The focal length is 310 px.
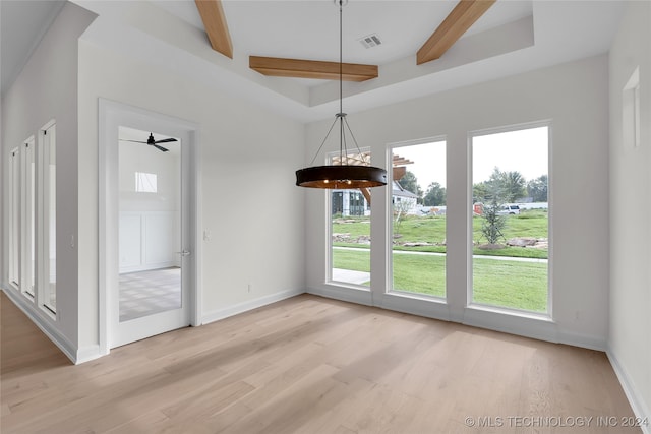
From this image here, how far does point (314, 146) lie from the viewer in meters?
5.53

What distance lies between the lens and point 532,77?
3.58 m

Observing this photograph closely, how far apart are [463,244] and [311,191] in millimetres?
2693

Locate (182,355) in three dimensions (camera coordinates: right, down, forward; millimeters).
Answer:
(-1425, 1379, 3129)

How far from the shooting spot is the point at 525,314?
3707mm

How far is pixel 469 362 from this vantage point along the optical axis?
2982 mm

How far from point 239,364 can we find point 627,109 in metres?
4.06

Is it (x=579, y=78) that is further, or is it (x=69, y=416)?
(x=579, y=78)

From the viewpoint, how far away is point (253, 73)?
3982 mm

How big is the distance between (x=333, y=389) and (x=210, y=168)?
3.02 meters

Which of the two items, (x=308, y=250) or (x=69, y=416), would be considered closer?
(x=69, y=416)

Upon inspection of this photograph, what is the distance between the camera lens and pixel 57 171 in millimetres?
3387

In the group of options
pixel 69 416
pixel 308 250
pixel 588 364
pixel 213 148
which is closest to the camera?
pixel 69 416

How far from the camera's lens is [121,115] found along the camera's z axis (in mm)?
3318

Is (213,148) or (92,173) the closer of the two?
(92,173)

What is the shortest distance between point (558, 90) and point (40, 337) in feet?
21.0

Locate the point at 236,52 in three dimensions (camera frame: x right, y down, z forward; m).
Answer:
(-1.06, -1.96, 3.74)

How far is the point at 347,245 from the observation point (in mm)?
5348

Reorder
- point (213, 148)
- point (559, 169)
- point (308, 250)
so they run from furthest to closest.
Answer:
1. point (308, 250)
2. point (213, 148)
3. point (559, 169)

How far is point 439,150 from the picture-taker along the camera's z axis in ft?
14.3

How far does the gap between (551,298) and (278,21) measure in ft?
13.8

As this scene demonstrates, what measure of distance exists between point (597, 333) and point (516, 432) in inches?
78.8

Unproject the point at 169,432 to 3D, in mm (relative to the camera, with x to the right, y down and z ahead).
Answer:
(-1008, 1392, 2025)
